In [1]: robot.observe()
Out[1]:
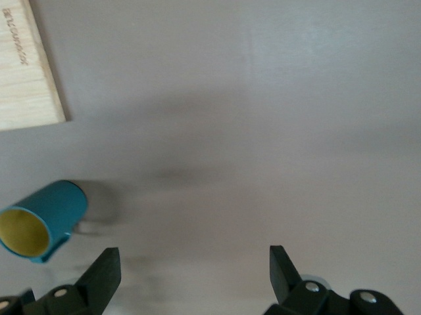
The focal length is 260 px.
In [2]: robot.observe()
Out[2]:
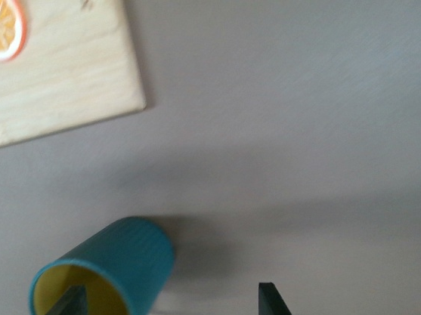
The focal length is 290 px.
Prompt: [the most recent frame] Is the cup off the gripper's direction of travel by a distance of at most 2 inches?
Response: Yes

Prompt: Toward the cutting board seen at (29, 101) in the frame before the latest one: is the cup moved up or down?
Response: Up

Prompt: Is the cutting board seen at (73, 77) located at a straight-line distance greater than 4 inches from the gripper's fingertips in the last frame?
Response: Yes

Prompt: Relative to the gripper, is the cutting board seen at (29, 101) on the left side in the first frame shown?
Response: Yes

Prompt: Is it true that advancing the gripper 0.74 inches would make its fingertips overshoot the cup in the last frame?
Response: No

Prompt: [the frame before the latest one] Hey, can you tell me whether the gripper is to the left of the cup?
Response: No

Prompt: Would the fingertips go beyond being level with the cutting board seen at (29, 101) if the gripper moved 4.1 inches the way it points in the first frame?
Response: No

